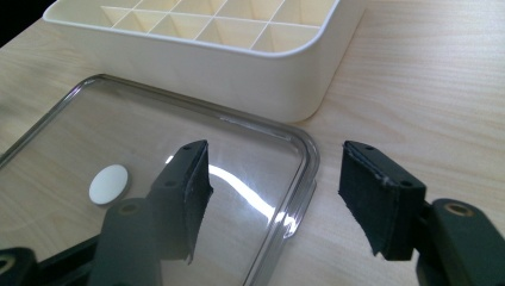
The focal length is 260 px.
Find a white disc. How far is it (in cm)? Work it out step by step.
Pixel: (108, 184)
Edges: (92, 201), (125, 168)
Span in the image = √((125 − 92)² + (201 − 168)²) = 47 px
Physical span ≈ 3.6 cm
Distance from the camera = focal length × physical span ÷ span in the image = 260 × 3.6 ÷ 47 = 19.9 cm
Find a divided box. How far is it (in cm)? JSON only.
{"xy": [197, 54], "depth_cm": 17.8}
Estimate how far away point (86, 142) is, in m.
0.255
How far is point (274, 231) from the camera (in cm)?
16.8
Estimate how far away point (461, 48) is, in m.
0.216
